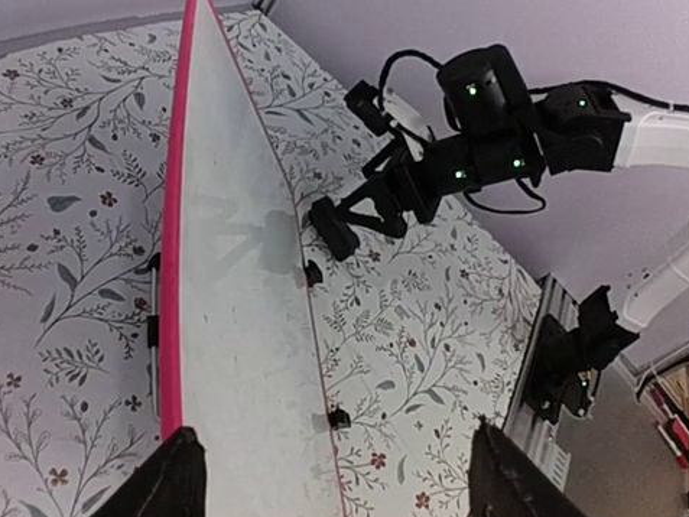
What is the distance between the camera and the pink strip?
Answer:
14.0 cm.
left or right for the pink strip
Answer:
Left.
